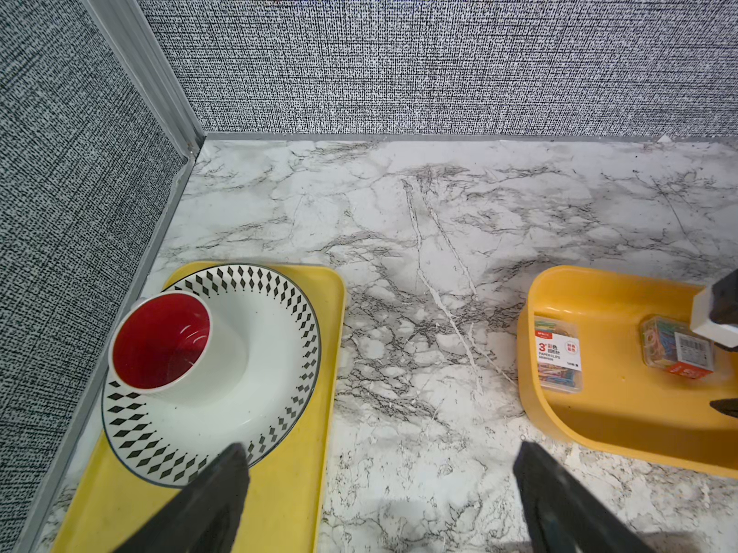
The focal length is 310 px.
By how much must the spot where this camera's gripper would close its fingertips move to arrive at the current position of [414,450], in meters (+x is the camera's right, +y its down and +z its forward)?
(0.041, 0.103, 0.196)

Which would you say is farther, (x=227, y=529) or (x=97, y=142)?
(x=97, y=142)

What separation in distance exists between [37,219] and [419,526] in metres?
0.465

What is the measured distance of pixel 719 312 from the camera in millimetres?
200

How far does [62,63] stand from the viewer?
0.349 metres

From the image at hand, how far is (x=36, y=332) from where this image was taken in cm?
32.3

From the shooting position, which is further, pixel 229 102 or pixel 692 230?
pixel 229 102

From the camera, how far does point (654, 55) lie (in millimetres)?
443

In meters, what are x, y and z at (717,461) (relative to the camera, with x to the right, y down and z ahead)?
(0.326, 0.162, 0.277)

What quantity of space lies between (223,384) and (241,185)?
0.277 m

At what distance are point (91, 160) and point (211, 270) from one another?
0.678 feet

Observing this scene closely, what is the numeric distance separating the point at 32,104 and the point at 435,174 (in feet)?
1.499

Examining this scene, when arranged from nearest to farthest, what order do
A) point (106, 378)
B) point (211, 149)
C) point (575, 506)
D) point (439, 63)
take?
point (575, 506) → point (106, 378) → point (439, 63) → point (211, 149)

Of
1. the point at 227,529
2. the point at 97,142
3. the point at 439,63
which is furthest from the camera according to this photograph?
the point at 439,63

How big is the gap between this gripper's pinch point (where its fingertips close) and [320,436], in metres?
0.225

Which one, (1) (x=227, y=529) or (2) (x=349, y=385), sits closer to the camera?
(1) (x=227, y=529)

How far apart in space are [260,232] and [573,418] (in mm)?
406

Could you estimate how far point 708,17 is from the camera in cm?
41.1

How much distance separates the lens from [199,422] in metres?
0.295

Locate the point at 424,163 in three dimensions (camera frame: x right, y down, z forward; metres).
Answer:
(0.085, -0.160, 0.468)

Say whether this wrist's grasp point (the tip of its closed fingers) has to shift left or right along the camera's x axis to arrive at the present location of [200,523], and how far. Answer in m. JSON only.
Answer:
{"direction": "left", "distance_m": 0.041}

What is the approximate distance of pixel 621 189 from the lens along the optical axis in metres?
0.439

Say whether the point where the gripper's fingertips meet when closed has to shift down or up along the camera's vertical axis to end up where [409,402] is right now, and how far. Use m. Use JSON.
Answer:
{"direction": "down", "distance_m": 0.067}

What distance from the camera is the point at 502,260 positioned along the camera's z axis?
38.6 cm

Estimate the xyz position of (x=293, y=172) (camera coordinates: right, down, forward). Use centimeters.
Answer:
(-11.0, -14.5, 46.4)

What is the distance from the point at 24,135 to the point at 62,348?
0.206m

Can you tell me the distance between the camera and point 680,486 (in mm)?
271
